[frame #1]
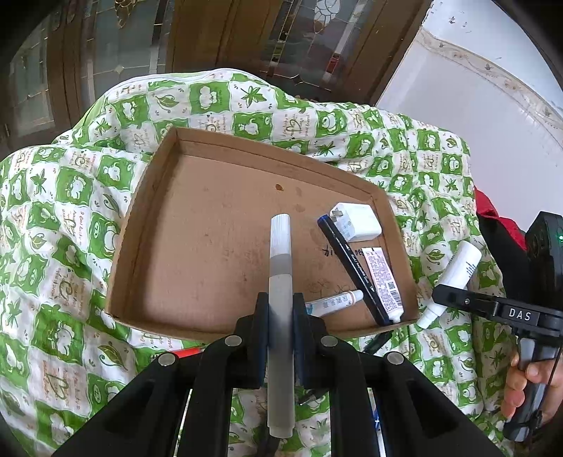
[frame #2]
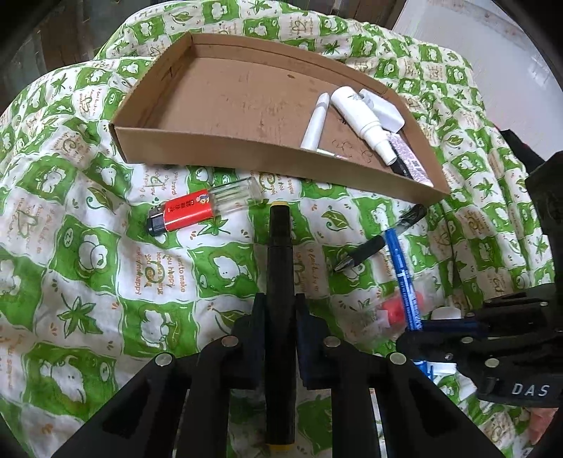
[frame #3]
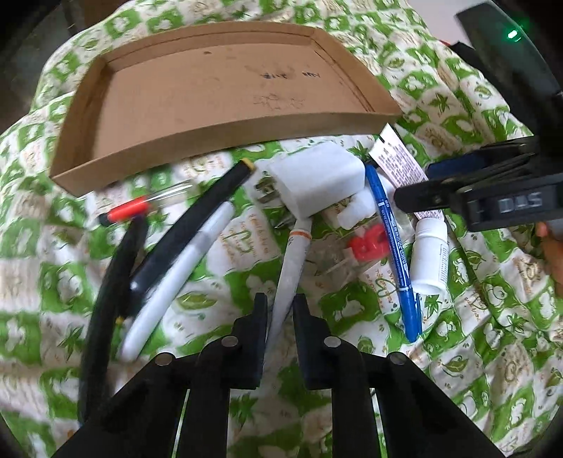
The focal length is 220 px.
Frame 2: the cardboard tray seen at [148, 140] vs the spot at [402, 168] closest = cardboard tray seen at [148, 140]
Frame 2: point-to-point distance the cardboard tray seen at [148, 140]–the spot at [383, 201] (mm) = 193
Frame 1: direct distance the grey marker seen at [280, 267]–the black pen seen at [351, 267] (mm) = 139
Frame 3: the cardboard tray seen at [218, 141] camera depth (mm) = 134
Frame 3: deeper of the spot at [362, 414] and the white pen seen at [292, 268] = white pen seen at [292, 268]
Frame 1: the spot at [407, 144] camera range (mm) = 283
